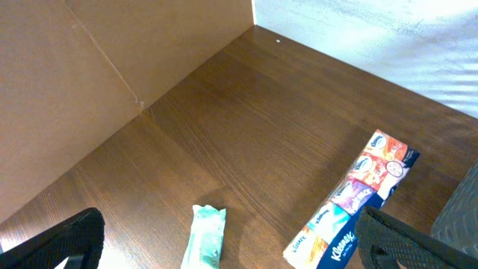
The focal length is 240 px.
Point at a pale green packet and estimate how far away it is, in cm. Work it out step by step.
Pixel: (205, 246)
Edges: (190, 236), (222, 241)
Size in pixels = √((222 − 190)² + (241 − 236)²) = 32 px
Physical size ≈ 5.3 cm
Distance from the camera = focal length × physical size / size in pixels = 240 × 5.3 / 32 = 39.8 cm
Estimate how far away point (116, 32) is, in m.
0.467
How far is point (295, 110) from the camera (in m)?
0.543
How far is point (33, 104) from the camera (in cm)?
43.1
